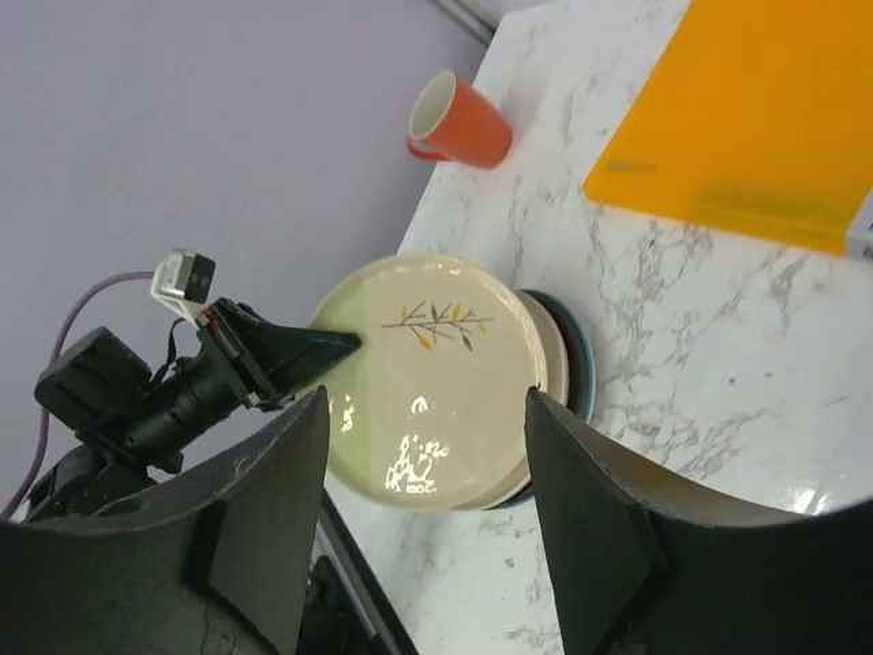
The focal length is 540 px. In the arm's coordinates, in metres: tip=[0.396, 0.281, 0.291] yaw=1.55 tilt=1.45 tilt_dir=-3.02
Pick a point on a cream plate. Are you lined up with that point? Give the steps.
Cream plate: at (428, 399)
Spot straight below the gripper: (793, 518)
Offset right in the image: about -0.202 m
Offset up in the image: about 0.111 m
Image right, in the arm's axes = (cos(yaw), sin(yaw)) = (cos(1.55), sin(1.55)) = (0.021, 1.000)
Image up, in the arm's axes = (-sin(yaw), cos(yaw)) = (-1.000, 0.021)
Move = offset right * image right + offset up * image up = -0.202 * (0.021, 1.000) + 0.111 * (-1.000, 0.021) = (-0.115, -0.200) m
New position = tip + move = (0.396, 0.281) + (-0.115, -0.200) = (0.281, 0.081) m
Distance to move = sqrt((-0.115)^2 + (-0.200)^2) = 0.231 m
Lined up (within 0.02 m)? 0.231 >= 0.02, so no
